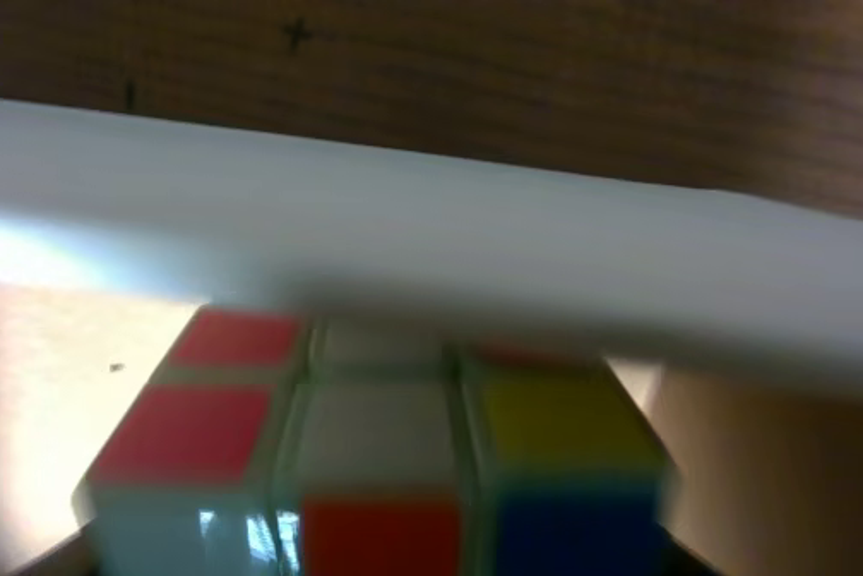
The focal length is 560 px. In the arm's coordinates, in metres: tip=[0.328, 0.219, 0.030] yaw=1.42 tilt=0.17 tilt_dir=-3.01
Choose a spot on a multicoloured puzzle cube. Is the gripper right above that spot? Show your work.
Multicoloured puzzle cube: at (379, 463)
Going straight down, the gripper lands at: (391, 403)
Offset right in the image ≈ 0.002 m
Offset up in the image ≈ 0.027 m (as if seen from straight overhead; perspective puts the point's pixel below the landing spot)
Image right, in the arm's axes = (cos(yaw), sin(yaw)) = (cos(1.42), sin(1.42)) = (0.150, 0.989)
Image up, in the arm's axes = (-sin(yaw), cos(yaw)) = (-0.989, 0.150)
Move = offset right × image right + offset up × image up = 0.002 × (0.150, 0.989) + 0.027 × (-0.989, 0.150) = (-0.026, 0.006) m
Target = tip + move = (0.328, 0.219) + (-0.026, 0.006) = (0.302, 0.225) m
Length of the move = √((-0.026)² + 0.006²) = 0.027 m
Lined up (within 0.02 m)? 0.027 ≥ 0.02, so no
